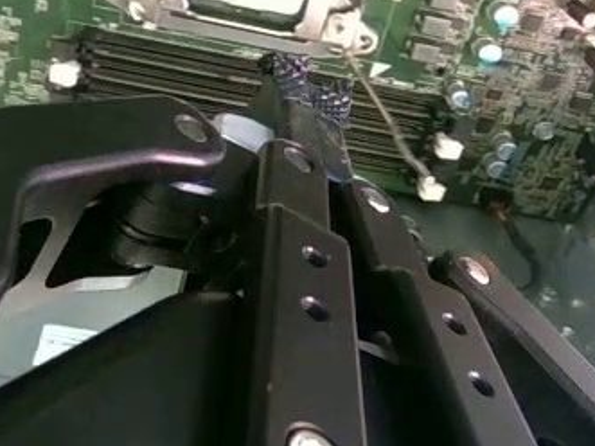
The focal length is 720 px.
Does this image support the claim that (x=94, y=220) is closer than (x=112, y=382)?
No

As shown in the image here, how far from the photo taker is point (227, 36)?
0.258 m

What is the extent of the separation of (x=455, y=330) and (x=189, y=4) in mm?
183

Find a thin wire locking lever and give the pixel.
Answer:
(399,144)

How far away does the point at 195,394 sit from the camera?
0.242ft

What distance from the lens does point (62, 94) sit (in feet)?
0.846

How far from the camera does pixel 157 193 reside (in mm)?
105

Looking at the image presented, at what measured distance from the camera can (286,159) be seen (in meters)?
0.120

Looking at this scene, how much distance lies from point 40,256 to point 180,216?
2.3cm

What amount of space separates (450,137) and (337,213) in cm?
16.4

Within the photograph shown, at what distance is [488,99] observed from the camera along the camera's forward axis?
283mm

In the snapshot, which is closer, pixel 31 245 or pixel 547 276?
pixel 31 245

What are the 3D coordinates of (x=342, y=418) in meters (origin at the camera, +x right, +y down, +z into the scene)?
(0.004, 0.019, 0.071)

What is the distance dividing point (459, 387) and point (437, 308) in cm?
1.6

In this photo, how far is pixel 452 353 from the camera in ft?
0.292

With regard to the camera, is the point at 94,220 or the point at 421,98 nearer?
the point at 94,220

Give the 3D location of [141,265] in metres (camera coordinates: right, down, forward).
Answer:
(-0.024, 0.006, 0.110)

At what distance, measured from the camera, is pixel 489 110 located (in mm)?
286
